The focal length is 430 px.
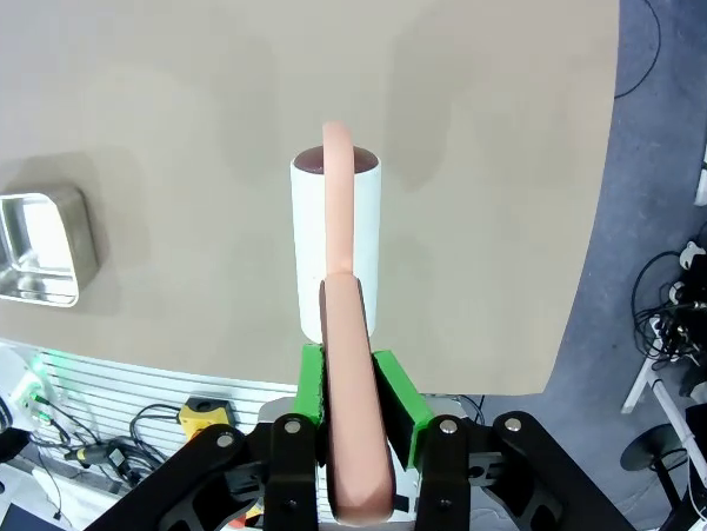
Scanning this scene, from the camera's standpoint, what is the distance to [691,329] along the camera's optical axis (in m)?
1.10

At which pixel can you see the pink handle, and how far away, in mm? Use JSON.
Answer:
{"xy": [345, 367], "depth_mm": 134}

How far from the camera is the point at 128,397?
0.72 meters

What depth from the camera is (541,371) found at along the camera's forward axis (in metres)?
0.44

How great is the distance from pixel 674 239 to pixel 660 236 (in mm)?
73

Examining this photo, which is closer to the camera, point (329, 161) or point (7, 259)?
point (329, 161)

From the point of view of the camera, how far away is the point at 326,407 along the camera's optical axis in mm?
125

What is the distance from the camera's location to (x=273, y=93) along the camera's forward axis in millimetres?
339

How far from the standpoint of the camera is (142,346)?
47.2 cm

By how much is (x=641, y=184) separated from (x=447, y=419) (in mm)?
1289

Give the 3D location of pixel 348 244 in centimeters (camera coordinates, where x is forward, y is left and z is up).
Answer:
(17.8, 0.2, 0.9)

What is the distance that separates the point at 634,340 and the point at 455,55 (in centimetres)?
141.2

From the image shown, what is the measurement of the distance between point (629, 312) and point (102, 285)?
4.864 ft

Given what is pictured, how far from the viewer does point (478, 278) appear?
39.6 cm

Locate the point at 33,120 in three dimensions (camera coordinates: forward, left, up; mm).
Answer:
(359, 355, 161)

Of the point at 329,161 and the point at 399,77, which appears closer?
the point at 329,161

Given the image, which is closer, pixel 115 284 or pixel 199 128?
pixel 199 128

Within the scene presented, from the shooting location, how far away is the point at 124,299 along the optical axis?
0.44 metres
